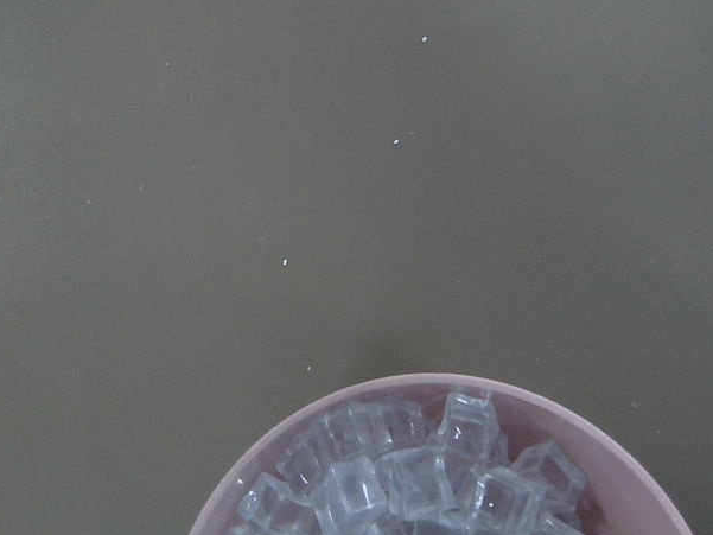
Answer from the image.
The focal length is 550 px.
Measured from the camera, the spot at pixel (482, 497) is two hundred twenty-seven millimetres away.
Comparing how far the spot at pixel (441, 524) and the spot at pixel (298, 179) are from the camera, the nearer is the spot at pixel (441, 524).
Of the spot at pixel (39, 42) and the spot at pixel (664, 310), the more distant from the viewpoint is the spot at pixel (39, 42).
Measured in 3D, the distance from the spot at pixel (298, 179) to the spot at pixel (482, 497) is one hundred ninety-three millimetres.
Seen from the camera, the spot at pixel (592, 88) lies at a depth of three hundred thirteen millimetres.
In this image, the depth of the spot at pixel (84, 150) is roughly three hundred thirty-four millimetres.
